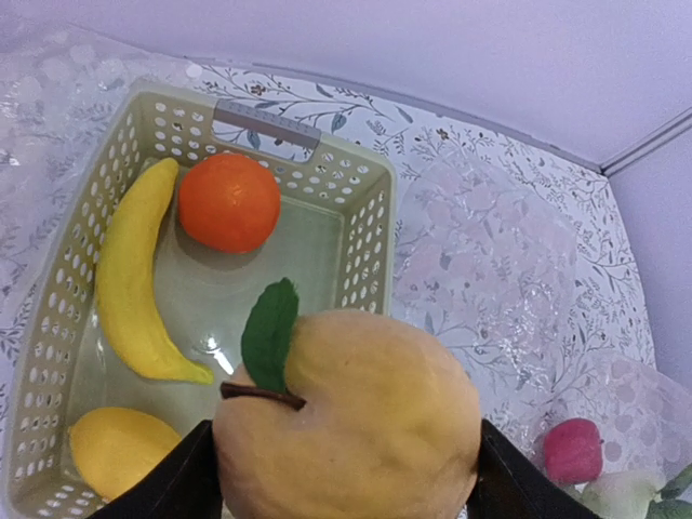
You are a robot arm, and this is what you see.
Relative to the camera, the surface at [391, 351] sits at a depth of 8.1 cm.
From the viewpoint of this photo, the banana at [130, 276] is 19.0 cm away.
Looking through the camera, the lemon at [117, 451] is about 15.9 cm away.
